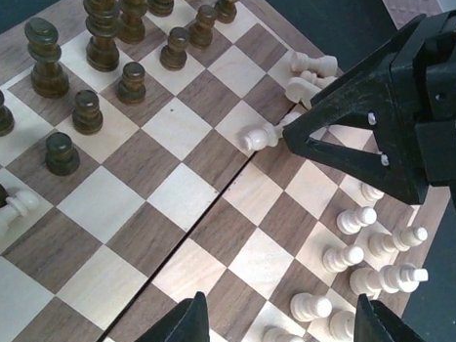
(1) What left-right and up-down translation of the end effector aligns it with the dark brown chessmen at <100, 4>, leaving depth alone?
Solution: 8.6 cm left and 7.2 cm up in the gripper frame.
(2) Determine whether the board at <169, 213> is positioned to the right of the gripper in the frame.
Solution: no
(3) How far should the end effector advance along its axis to be level with the board at <169, 213>?
Solution: Roughly 10.9 cm.
